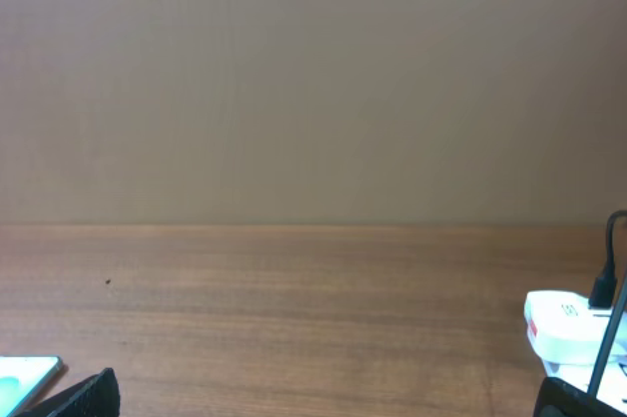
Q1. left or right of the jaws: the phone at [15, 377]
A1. Left

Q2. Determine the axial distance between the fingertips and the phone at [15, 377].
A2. Roughly 21.5 cm

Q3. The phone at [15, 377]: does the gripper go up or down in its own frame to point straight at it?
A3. Down

